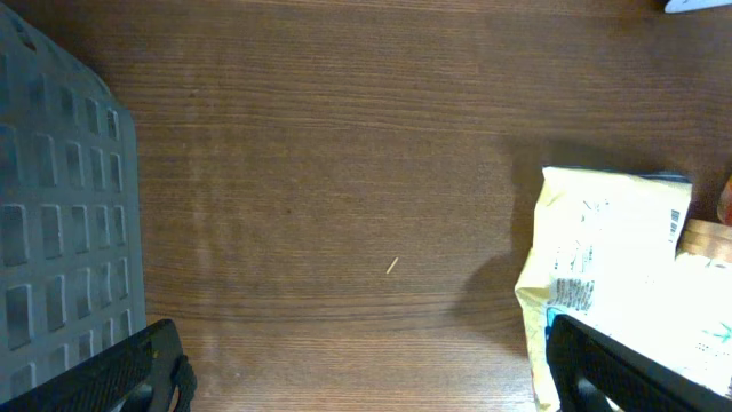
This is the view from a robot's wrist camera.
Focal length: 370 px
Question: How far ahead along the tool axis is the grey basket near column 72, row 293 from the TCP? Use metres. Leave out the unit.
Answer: 0.090

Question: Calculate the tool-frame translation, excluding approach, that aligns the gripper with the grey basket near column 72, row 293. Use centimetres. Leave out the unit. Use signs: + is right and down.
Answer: -16.2, 6.0

